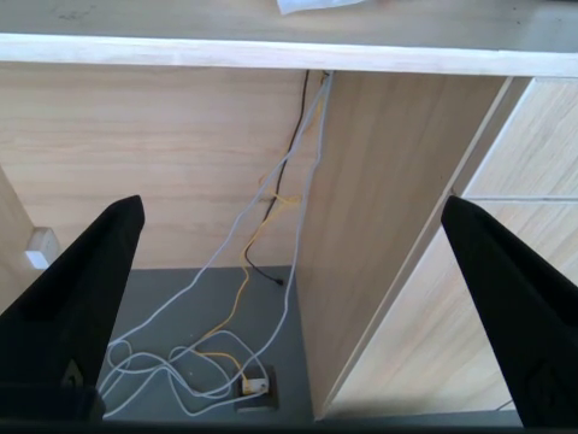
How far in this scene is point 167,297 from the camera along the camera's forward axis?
44.88 inches

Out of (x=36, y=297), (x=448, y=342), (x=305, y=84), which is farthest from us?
(x=305, y=84)

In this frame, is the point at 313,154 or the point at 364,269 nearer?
the point at 364,269

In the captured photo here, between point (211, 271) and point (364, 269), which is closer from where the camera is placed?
point (364, 269)

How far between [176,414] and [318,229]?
1.868 ft

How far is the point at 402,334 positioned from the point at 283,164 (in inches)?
18.91

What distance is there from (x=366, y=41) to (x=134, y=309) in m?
1.041

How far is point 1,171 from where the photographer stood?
872mm

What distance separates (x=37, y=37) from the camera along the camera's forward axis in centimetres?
23.2

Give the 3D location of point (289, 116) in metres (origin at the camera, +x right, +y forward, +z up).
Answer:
(0.002, 0.855, 0.209)

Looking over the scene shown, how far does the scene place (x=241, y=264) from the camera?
1.212 metres

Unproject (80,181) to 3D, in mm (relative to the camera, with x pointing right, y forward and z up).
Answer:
(-489, 931, 83)

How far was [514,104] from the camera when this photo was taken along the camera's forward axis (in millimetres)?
313

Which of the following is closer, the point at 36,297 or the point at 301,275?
the point at 36,297

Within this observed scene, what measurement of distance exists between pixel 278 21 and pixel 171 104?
0.593m

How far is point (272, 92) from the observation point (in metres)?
0.812

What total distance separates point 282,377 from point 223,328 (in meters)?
0.203

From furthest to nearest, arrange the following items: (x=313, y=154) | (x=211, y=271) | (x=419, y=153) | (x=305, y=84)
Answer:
(x=211, y=271) > (x=313, y=154) > (x=305, y=84) > (x=419, y=153)

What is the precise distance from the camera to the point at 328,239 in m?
0.846

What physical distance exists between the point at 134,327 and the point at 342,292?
2.072 ft

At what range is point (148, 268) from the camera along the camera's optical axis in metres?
1.194

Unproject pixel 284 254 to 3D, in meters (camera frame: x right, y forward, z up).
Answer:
(-0.011, 1.194, -0.113)

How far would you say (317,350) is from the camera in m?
0.944
